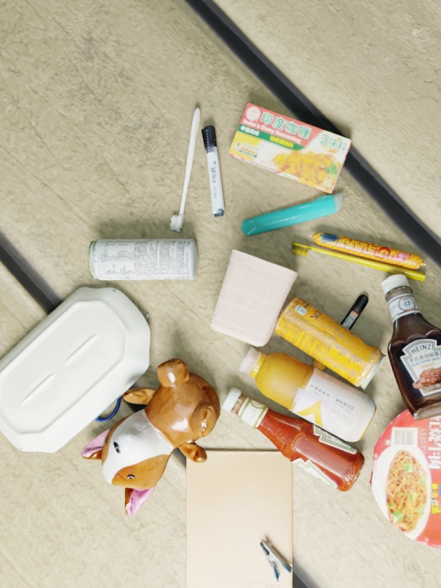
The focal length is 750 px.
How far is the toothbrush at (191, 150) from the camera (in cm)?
107.0
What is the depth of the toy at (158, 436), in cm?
100.9
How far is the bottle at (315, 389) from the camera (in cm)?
101.4
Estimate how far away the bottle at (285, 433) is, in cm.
102.0
